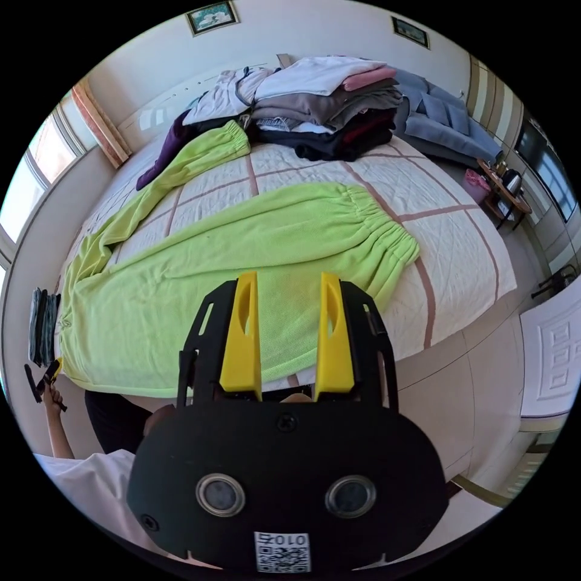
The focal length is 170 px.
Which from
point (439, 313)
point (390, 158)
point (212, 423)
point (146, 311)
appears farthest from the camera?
point (390, 158)

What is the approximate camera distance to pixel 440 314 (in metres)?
0.169

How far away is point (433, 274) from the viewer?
170mm

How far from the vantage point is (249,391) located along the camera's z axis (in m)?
0.060

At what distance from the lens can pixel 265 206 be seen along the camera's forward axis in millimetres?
228

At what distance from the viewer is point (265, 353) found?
18.0cm

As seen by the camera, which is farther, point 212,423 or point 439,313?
point 439,313

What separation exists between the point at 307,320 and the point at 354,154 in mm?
347

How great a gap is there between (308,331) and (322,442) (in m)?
0.137

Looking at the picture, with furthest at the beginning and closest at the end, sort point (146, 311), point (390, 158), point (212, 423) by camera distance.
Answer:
point (390, 158) > point (146, 311) > point (212, 423)

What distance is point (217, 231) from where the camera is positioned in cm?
23.3

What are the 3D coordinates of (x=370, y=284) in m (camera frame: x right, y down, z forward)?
(0.086, -0.014, 0.170)

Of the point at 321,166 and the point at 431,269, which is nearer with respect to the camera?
the point at 431,269

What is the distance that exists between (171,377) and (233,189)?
0.344 meters

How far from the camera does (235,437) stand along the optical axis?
0.040m

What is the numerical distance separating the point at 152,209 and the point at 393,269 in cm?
54.1

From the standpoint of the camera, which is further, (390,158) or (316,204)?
(390,158)

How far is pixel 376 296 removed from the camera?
16.2 cm

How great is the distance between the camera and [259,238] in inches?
8.45

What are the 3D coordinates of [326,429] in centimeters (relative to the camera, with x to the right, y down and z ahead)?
(1.1, 4.1, 4.3)

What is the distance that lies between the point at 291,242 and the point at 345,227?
0.231ft

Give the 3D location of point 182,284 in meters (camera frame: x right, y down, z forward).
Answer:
(-0.157, -0.019, 0.213)

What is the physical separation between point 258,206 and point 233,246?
0.243ft
